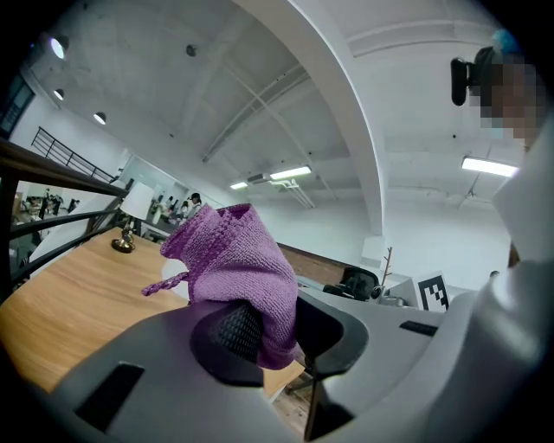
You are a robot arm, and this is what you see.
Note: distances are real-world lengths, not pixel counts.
Determine the distance from the point at [365, 235] to the point at [229, 121]. Use a full sentence.
=> The vector from the point at [365, 235] to the point at [229, 121] has a length of 4.51 meters.
Determine the distance from the point at [232, 150] to the point at [394, 250]. Use a full sentence.
=> The vector from the point at [232, 150] to the point at [394, 250] has a length of 5.31 meters.
Determine the distance from the point at [389, 213] to the point at [267, 170]. Use a full sentence.
=> The vector from the point at [389, 213] to the point at [267, 170] has a length of 3.84 meters.
Estimate depth: the point at [389, 213]. Use a full sentence.
=> The distance between the camera and the point at [389, 213] comes out to 2.44 meters.
how much behind the point at [292, 191] is the point at [267, 170]
Use a full sentence.
=> Measured from the camera, the point at [267, 170] sits behind the point at [292, 191] by 0.73 meters.
Say the depth of the point at [232, 150]. Use a full sentence.
=> From the viewpoint of this photo, the point at [232, 150] is 4.00 meters away.
Depth estimate for the point at [365, 235], please. Use a full sentence.
=> Measured from the camera, the point at [365, 235] is 2.76 meters away.
How far back is the point at [229, 121] relative to the point at [394, 250], as seen by the camera? Use a full sentence.
=> The depth gap between the point at [394, 250] and the farther point at [229, 121] is 0.71 meters.
